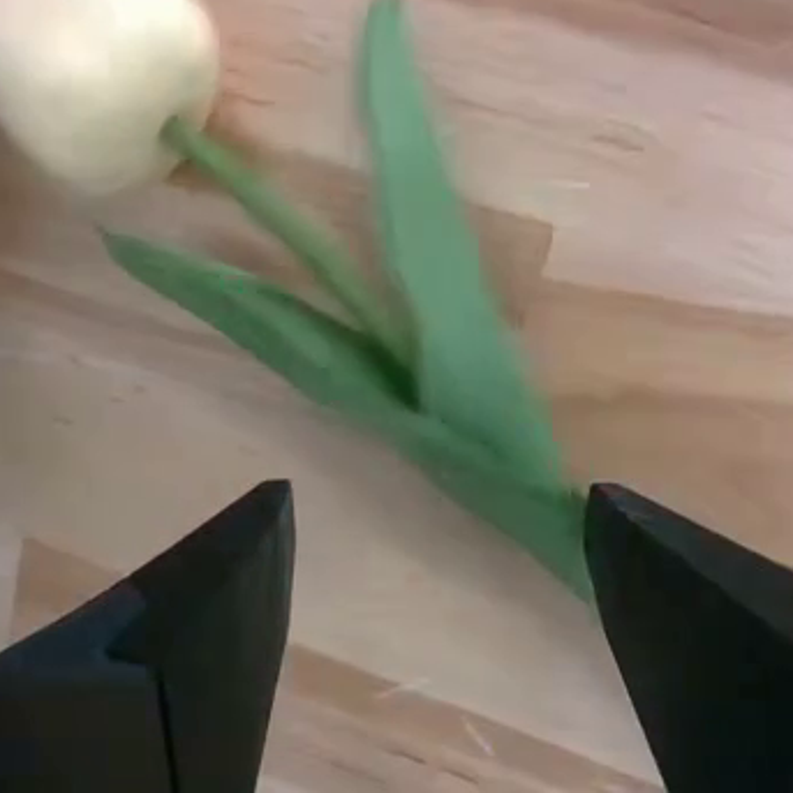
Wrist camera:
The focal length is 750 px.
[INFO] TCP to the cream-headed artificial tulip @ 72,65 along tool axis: 0.036m
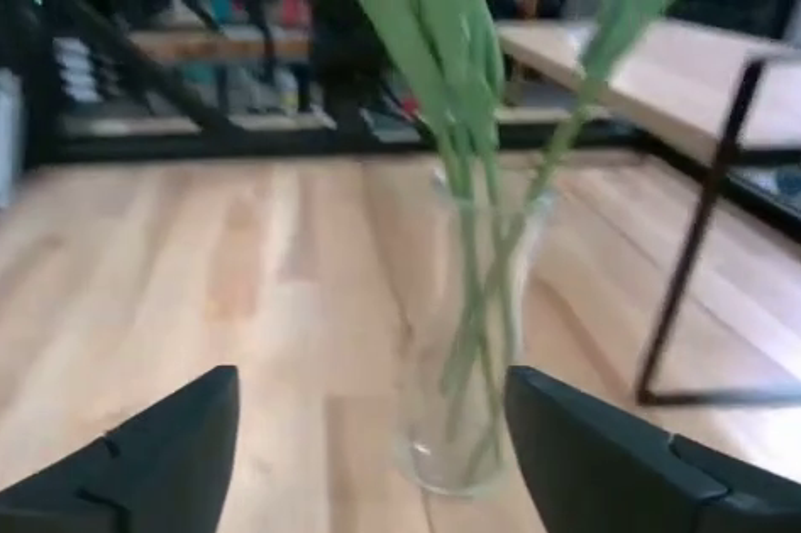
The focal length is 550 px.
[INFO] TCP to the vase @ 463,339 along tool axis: 0.112m
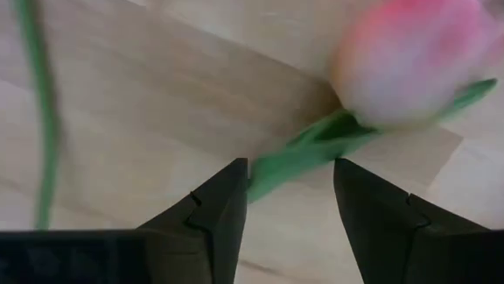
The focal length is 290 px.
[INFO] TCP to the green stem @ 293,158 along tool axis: 0.007m
